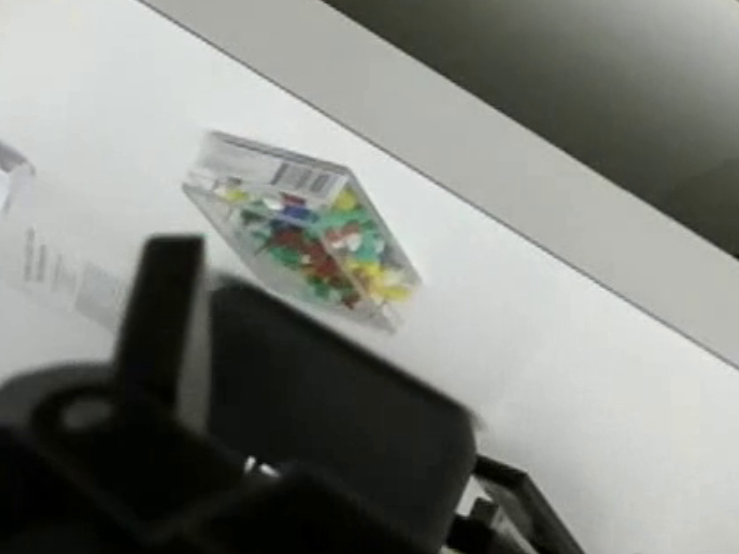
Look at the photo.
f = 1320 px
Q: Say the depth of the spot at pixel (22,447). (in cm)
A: 11.3cm
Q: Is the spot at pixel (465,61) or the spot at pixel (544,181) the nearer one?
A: The spot at pixel (544,181)
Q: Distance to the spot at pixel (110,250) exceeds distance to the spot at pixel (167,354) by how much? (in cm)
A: 61.6cm
